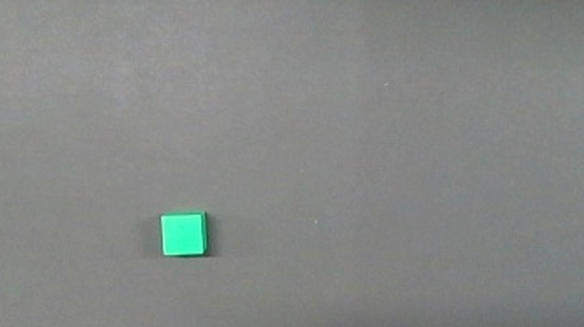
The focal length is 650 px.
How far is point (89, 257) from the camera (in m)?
0.613
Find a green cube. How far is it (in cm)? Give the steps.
Pixel: (182, 228)
Endpoints: (161, 233), (205, 233)
Size in pixels = 205 − 161 = 44 px
Physical size ≈ 3.9 cm
Depth = focal length × physical size ÷ size in pixels = 650 × 3.9 ÷ 44 = 57.6 cm
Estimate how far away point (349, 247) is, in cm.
60.1
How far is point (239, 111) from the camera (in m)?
0.583
